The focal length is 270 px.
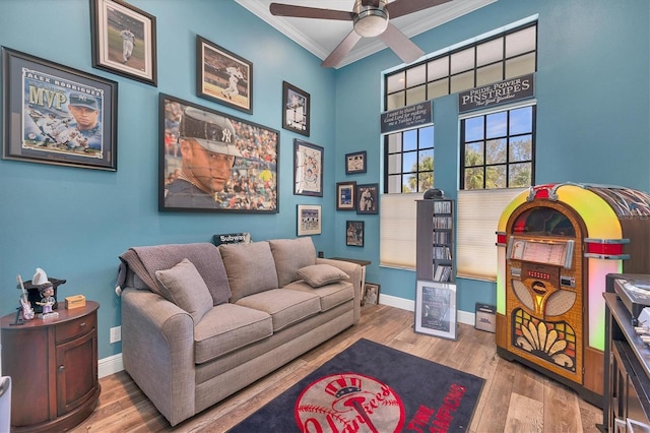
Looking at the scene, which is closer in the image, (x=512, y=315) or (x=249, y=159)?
(x=512, y=315)

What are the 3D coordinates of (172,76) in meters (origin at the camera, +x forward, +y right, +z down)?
(2.54, -1.43, -1.31)

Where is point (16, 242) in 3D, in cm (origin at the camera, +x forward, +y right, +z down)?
(179, -204, 17)

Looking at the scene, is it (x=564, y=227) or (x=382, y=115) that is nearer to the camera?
(x=564, y=227)

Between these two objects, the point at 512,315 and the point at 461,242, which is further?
the point at 461,242

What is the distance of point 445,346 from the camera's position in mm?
2676

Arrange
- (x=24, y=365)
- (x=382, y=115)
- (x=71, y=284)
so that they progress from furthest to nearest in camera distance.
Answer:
1. (x=382, y=115)
2. (x=71, y=284)
3. (x=24, y=365)

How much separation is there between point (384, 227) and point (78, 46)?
11.8 ft

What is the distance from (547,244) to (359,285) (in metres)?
1.79

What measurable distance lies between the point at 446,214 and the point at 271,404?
7.92 ft

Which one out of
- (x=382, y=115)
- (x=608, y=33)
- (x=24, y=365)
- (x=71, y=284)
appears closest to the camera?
(x=24, y=365)

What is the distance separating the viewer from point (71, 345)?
1.63 metres

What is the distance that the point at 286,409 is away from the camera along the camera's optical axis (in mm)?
1779

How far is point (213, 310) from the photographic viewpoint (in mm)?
2115

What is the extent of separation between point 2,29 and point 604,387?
4.27 metres

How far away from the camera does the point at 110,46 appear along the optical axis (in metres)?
2.15

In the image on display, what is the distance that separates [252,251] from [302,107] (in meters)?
2.26

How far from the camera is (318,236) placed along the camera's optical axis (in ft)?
13.7

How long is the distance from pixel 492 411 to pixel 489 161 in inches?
98.7

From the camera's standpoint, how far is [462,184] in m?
3.32

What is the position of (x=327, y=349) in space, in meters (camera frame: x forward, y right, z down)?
(2.60, 0.02, 1.27)

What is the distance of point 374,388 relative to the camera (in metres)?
1.99

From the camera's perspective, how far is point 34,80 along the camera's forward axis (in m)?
1.83
